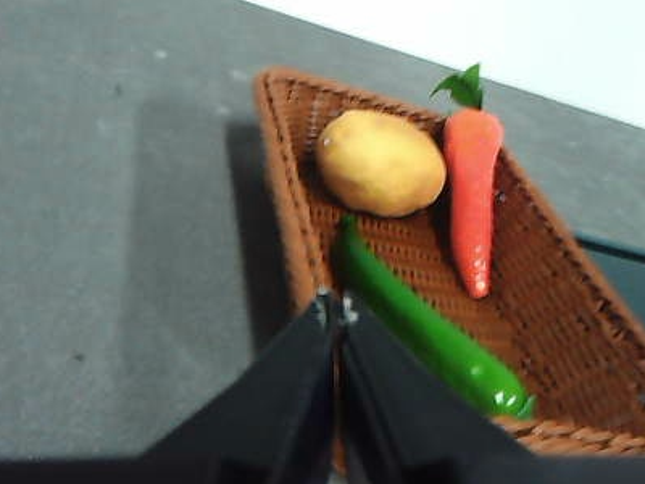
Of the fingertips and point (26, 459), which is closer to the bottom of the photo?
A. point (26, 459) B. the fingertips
A. point (26, 459)
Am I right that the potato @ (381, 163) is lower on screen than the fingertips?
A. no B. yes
A. no
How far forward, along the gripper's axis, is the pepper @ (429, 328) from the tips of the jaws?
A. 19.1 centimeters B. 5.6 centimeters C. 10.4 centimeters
A. 19.1 centimeters
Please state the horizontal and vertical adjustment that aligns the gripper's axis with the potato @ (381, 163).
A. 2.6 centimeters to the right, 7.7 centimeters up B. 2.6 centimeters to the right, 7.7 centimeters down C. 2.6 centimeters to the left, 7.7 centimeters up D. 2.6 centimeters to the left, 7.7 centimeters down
B. 2.6 centimeters to the right, 7.7 centimeters down
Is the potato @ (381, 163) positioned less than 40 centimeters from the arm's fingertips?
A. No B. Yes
B. Yes
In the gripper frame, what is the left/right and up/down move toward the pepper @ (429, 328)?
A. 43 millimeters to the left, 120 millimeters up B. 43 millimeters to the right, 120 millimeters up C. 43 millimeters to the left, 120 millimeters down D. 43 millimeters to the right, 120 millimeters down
D. 43 millimeters to the right, 120 millimeters down
